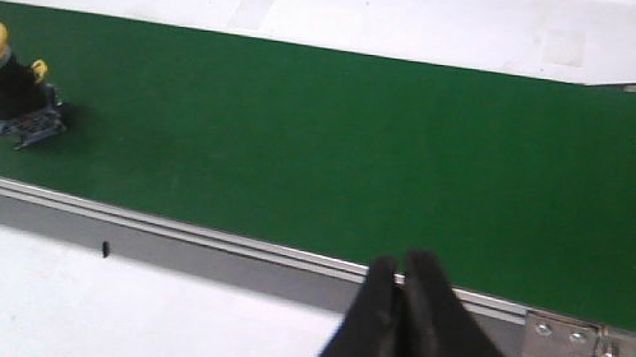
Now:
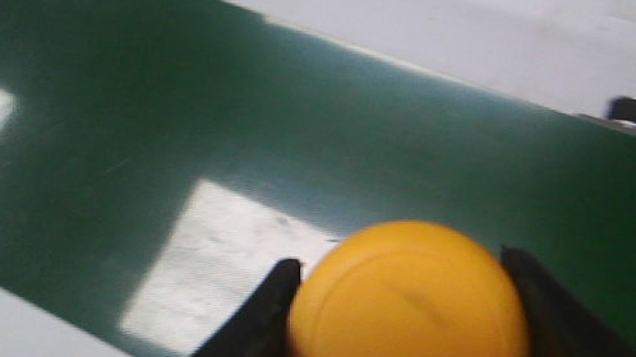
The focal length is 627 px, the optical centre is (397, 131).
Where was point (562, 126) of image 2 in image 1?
[528, 85]
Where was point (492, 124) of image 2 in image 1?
[483, 89]
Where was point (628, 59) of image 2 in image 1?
hidden
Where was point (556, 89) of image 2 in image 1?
hidden
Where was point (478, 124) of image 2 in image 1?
[474, 90]
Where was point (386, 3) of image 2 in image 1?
hidden
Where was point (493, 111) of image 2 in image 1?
[482, 82]
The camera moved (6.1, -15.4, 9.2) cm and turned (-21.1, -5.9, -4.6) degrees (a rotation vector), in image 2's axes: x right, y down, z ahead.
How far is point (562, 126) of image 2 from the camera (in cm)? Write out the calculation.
Match in image 1: (528, 85)
Lens distortion: small
With the camera's turn undone = (528, 85) rotated by (21.1, 5.9, 4.6) degrees = (629, -155)
Shift in y = -155 - 126 = -281 px
Pixels from centre = -155 - 131 = -286 px
Depth = (focal length · move down - pixels from centre · move ahead) / shift = (627 · (-15.4) - (-286) · 9.2) / (-281) = (-9655.8 - (-2631.2)) / (-281) = -7024.6 / (-281) = 25.0 cm
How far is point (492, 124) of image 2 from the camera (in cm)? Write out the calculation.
Match in image 1: (483, 89)
Lens distortion: small
With the camera's turn undone = (483, 89) rotated by (21.1, 5.9, 4.6) degrees = (576, -153)
Shift in y = -153 - 124 = -277 px
Pixels from centre = -153 - 131 = -284 px
Depth = (focal length · move down - pixels from centre · move ahead) / shift = (627 · (-15.4) - (-284) · 9.2) / (-277) = (-9655.8 - (-2612.8)) / (-277) = -7043 / (-277) = 25.4 cm
